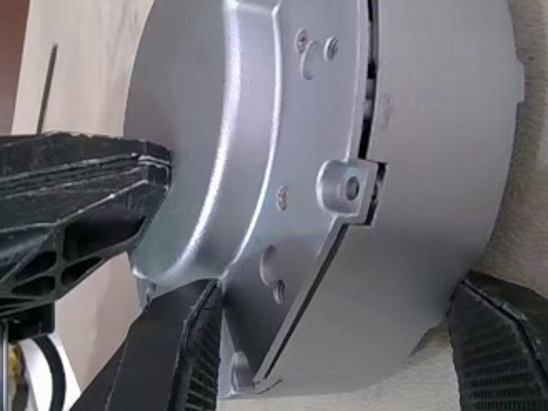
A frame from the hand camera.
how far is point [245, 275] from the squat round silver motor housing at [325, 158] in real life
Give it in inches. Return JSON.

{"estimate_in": 1.0}

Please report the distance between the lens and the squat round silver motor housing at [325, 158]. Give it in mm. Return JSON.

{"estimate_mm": 85}

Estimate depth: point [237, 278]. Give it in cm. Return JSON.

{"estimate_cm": 10.2}

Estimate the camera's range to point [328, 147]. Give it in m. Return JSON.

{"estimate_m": 0.084}

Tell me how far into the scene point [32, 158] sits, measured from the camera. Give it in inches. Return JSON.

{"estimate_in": 4.5}

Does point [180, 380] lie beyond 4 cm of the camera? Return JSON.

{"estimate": true}

